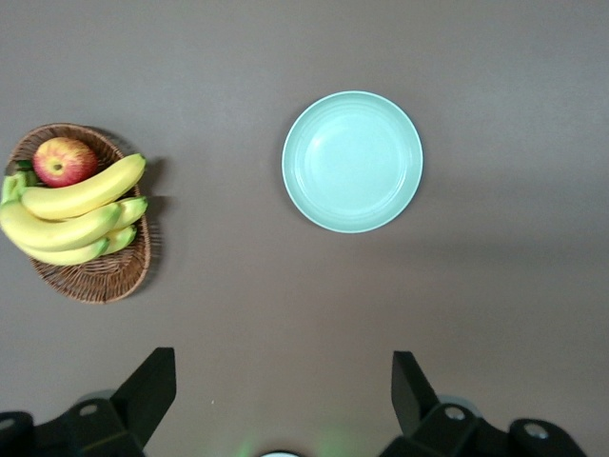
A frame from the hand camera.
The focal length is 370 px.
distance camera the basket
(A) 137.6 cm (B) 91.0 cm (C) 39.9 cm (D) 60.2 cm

(D) 60.2 cm

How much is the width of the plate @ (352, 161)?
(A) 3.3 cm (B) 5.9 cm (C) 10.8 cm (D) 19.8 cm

(D) 19.8 cm

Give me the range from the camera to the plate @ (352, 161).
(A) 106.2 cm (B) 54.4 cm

(B) 54.4 cm

